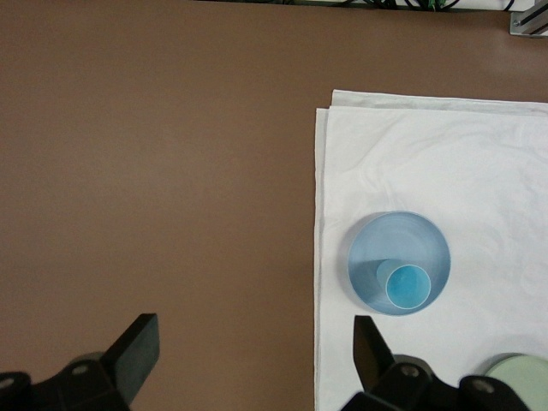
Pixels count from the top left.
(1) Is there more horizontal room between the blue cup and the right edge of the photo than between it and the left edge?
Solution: No.
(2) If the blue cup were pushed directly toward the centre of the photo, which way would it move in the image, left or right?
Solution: Left.
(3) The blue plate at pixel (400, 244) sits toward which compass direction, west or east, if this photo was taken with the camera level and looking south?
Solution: West.
